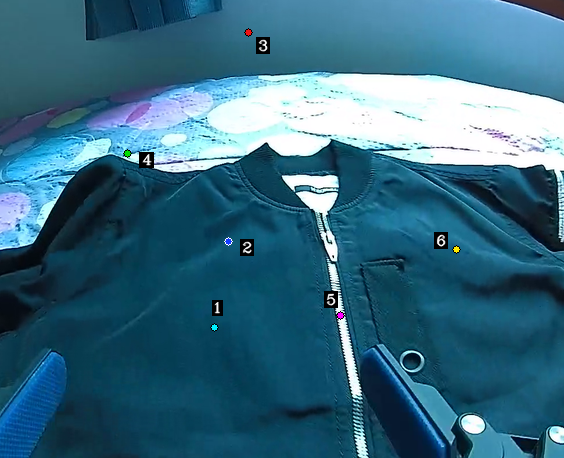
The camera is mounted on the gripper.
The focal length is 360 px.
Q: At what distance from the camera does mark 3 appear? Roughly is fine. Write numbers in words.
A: Seventy-five centimetres.
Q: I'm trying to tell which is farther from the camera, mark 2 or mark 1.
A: Mark 2.
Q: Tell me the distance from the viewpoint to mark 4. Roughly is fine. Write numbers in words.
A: Forty-seven centimetres.
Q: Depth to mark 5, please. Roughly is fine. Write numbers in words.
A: Twenty-five centimetres.
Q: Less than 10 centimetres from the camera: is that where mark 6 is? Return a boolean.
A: False
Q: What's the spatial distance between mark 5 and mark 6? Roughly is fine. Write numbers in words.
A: Twelve centimetres.
